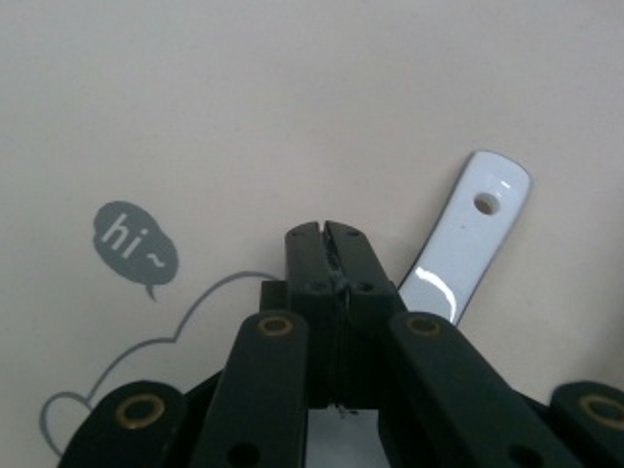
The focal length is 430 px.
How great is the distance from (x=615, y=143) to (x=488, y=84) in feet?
0.125

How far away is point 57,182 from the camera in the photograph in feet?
0.421

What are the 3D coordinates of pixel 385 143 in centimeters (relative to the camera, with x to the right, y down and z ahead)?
(2.1, -2.7, 12.7)

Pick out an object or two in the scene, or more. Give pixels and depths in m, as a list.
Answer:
- white ceramic spoon (468, 238): 0.117 m

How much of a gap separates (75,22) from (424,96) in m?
0.126

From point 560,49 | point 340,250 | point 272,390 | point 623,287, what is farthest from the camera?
point 560,49

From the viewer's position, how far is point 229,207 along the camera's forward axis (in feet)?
0.403

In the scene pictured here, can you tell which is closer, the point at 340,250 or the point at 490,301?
the point at 340,250

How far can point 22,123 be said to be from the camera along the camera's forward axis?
136mm

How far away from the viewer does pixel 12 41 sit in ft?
0.482

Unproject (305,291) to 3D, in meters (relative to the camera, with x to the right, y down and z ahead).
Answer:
(-0.001, 0.010, 0.075)

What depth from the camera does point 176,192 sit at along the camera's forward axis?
125 mm

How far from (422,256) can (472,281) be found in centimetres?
1.4

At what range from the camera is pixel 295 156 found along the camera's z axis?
0.127 metres

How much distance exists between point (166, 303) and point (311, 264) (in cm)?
5.2

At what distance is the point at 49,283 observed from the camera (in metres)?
0.118

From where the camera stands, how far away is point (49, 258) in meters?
0.121
